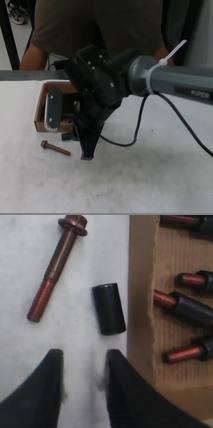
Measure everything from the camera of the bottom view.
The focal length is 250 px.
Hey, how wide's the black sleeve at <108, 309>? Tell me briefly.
About 1.7 cm.
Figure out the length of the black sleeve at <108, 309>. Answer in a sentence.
It comes to about 3.3 cm.
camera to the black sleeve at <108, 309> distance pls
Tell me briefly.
16.3 cm.
